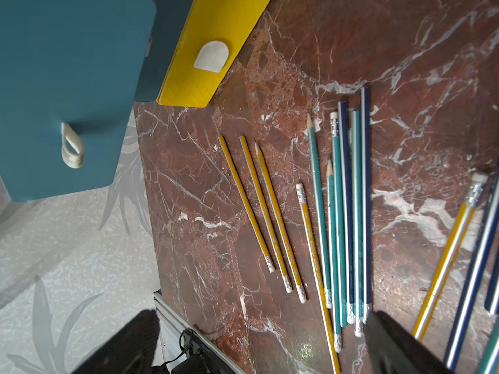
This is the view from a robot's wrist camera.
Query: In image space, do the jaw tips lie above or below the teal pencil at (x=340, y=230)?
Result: Below
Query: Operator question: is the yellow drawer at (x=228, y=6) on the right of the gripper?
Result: No
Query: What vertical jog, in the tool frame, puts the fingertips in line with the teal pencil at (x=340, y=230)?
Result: Down 0.04 meters
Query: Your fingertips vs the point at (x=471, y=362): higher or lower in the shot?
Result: Higher
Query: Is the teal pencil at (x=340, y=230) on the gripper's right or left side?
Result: Right
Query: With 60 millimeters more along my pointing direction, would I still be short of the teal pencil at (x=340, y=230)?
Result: Yes
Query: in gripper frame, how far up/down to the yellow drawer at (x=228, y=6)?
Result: Up 0.13 meters
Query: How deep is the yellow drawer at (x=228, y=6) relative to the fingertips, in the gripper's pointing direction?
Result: 0.21 meters
